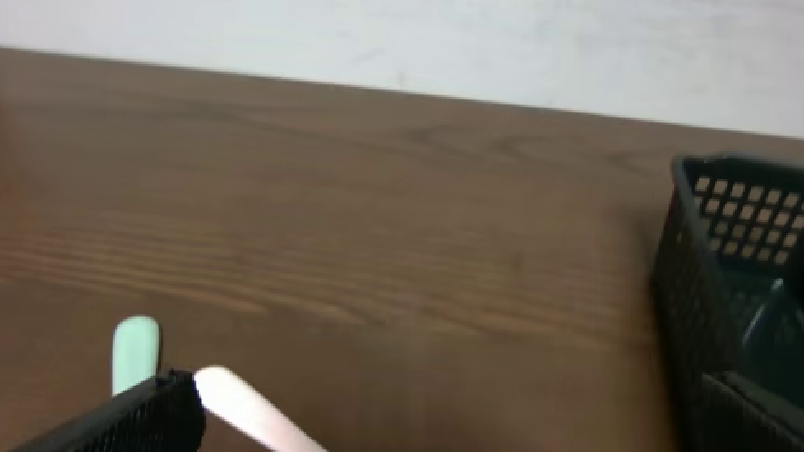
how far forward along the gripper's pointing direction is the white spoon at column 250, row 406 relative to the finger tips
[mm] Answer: approx. 126 mm
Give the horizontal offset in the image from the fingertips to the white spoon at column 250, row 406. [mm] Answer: left: 96 mm
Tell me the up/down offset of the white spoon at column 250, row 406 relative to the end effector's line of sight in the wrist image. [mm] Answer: down: 134 mm
